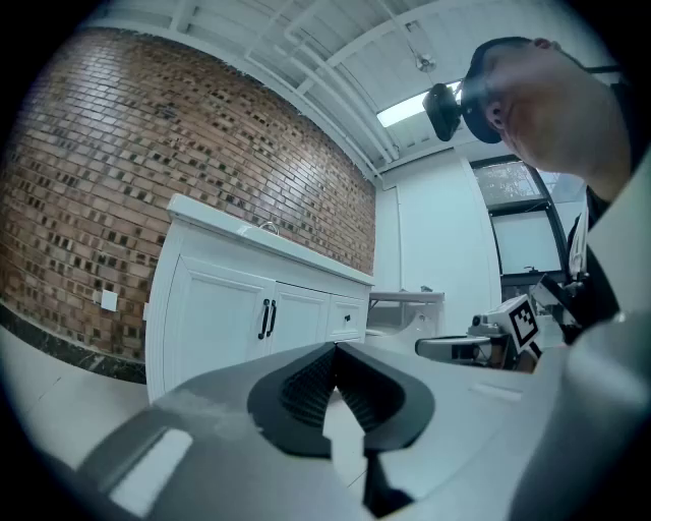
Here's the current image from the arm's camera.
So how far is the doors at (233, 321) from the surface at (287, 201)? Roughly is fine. Approximately 924 mm
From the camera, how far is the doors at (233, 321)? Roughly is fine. Approximately 426 mm
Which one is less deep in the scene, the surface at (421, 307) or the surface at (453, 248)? The surface at (421, 307)
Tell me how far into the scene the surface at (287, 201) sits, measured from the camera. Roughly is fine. Approximately 1090 mm
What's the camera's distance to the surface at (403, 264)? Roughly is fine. Approximately 1793 mm
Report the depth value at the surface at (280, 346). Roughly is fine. Approximately 527 mm
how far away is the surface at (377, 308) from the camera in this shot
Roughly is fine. Approximately 1722 mm
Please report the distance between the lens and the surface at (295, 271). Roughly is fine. Approximately 609 mm
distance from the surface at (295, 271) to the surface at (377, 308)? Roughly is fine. Approximately 1420 mm
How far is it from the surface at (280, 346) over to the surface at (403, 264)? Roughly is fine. Approximately 1712 mm
